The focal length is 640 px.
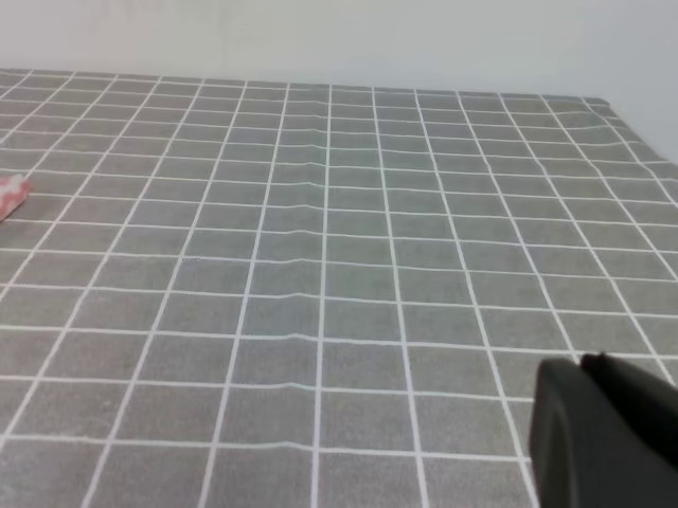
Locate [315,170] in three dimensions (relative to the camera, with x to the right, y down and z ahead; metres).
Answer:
(-0.010, -0.085, 0.536)

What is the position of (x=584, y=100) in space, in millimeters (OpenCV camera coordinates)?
(290, -195, 734)

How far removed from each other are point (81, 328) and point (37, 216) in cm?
13.2

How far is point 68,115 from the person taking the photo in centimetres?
59.0

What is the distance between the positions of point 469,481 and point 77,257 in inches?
10.61

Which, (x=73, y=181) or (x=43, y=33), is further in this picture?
(x=43, y=33)

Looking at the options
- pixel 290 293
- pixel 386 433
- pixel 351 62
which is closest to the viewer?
pixel 386 433

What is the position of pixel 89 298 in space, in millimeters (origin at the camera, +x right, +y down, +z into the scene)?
(-136, 15, 371)

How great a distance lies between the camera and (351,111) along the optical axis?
25.91 inches

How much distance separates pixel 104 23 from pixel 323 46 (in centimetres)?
23.0

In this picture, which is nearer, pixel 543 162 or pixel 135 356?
pixel 135 356

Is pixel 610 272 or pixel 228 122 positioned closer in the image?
pixel 610 272

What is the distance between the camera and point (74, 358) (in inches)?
13.02

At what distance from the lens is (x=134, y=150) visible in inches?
21.35

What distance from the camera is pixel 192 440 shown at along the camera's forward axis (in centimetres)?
29.2

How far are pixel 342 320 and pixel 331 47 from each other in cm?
42.4

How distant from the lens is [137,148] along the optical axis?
21.45 inches

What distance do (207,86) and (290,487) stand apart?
1.698 feet

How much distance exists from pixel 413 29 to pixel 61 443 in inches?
22.24

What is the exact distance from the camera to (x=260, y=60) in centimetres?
70.4

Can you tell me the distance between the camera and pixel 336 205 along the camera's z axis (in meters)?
0.489

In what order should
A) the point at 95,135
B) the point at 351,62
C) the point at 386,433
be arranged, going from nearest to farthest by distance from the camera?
the point at 386,433 → the point at 95,135 → the point at 351,62

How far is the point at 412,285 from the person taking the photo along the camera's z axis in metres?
0.407
